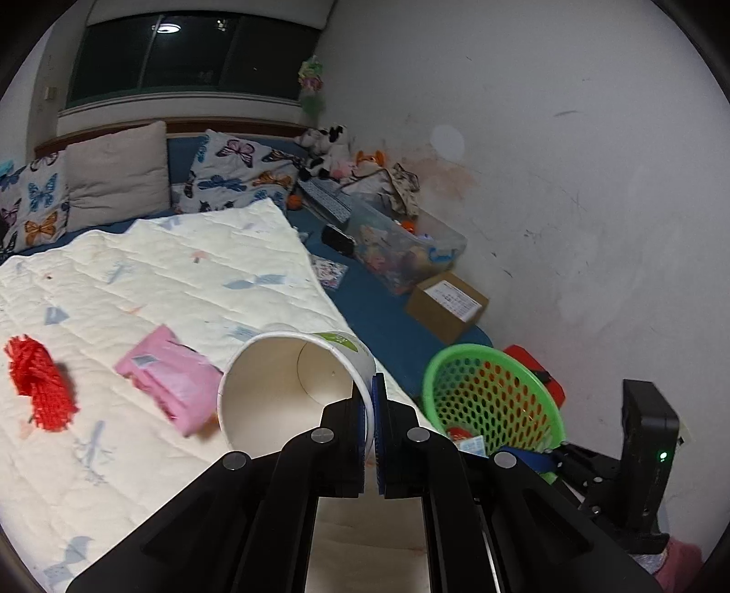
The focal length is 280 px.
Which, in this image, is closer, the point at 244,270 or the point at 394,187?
the point at 244,270

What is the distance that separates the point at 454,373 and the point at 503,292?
24.80 inches

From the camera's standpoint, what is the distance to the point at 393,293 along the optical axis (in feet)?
3.341

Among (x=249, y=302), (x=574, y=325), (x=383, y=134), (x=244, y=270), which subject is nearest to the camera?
(x=249, y=302)

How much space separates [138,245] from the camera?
33.3cm

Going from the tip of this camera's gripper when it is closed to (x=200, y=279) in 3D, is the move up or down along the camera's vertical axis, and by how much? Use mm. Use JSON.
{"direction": "up", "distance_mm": 77}

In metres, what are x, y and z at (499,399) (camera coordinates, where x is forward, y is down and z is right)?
(0.477, 0.171, 0.259)

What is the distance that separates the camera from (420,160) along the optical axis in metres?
1.130

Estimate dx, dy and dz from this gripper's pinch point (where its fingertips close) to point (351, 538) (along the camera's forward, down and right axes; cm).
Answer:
(2.9, 13.6, -0.9)

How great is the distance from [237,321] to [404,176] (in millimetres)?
1097

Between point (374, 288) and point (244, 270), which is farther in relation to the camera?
point (374, 288)

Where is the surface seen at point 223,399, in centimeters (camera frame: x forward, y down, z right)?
(11.4, 4.1, -6.5)

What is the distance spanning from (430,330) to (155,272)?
0.798 metres

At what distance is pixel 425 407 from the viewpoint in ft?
1.074

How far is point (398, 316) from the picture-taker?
0.925 metres

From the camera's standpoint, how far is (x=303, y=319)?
13.05 inches

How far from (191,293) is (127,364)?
0.458ft

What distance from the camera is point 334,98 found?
1495mm

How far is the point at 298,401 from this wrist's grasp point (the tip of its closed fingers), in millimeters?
46

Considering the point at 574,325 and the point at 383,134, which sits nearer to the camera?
the point at 574,325

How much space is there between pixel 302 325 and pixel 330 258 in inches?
31.72

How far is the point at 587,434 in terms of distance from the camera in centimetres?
70.5

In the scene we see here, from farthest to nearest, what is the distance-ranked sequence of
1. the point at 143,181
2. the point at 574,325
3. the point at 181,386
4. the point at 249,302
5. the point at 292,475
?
the point at 143,181 → the point at 574,325 → the point at 249,302 → the point at 181,386 → the point at 292,475

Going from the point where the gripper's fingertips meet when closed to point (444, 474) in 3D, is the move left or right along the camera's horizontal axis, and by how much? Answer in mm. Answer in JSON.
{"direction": "right", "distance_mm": 21}

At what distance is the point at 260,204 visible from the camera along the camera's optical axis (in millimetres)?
505

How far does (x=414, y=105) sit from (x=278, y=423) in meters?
1.426

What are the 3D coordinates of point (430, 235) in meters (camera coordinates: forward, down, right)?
(1.138, -0.317, 0.277)
